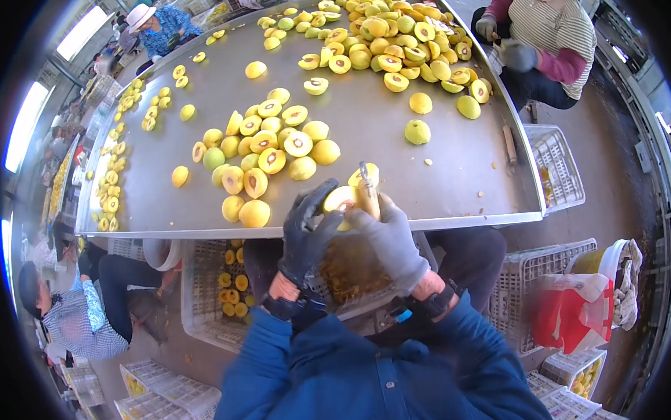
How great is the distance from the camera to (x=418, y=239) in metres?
0.557

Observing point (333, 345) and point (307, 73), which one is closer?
point (333, 345)

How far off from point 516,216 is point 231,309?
104.6 cm

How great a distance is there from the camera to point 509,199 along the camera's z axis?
1.407ft

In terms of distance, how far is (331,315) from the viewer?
1.592 feet

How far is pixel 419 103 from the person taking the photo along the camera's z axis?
0.495m

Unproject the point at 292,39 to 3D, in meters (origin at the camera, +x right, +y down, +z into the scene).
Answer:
(-0.180, -0.670, 0.691)

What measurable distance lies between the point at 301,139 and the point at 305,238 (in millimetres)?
293

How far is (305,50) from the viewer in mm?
672

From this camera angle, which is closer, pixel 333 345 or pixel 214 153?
pixel 333 345

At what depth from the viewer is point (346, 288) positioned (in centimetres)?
77.8

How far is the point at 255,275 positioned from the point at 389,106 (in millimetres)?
540

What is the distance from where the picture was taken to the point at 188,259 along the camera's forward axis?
2.251 ft

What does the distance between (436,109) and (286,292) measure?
55.5 centimetres

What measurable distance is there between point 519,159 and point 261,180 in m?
0.648

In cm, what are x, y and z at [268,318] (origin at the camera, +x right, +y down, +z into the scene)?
(-10.3, 16.3, 30.6)

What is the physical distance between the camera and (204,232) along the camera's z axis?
0.461m

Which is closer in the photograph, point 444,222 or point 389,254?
point 389,254

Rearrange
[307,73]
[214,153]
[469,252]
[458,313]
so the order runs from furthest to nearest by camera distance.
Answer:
1. [307,73]
2. [214,153]
3. [469,252]
4. [458,313]

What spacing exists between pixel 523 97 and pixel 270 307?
0.948 m

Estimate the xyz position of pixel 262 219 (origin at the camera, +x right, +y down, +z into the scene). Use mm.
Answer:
(-168, 20, 497)

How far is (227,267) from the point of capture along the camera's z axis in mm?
916

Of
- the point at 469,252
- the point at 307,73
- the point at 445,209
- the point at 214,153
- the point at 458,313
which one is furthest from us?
the point at 307,73
